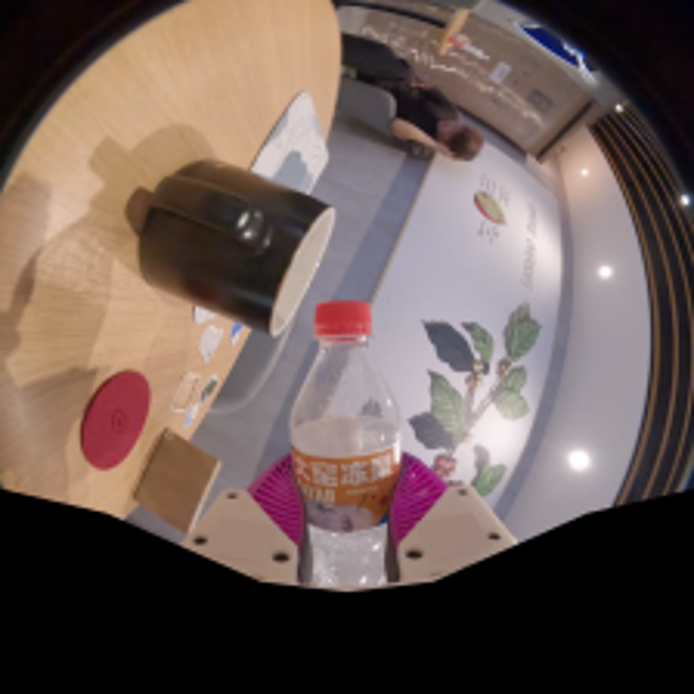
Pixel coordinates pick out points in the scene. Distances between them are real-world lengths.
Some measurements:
Based on this photo, what's the distance between point [385, 295] and point [500, 156]? Answer in a sentence.
The Euclidean distance from point [385, 295] to point [500, 156] measures 5.7 feet.
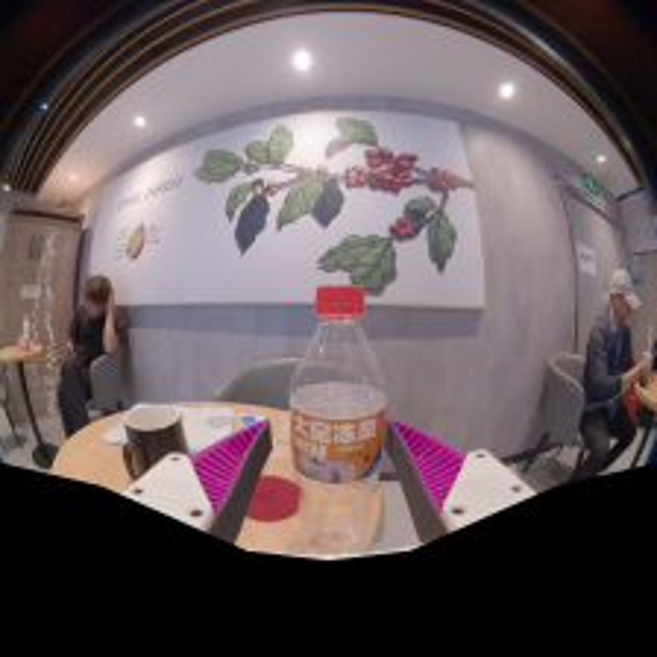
Based on this photo, what's the distance between point [274, 206] and point [221, 256]? Answer in a sentence.
The Euclidean distance from point [274, 206] to point [221, 256] measures 1.3 feet.
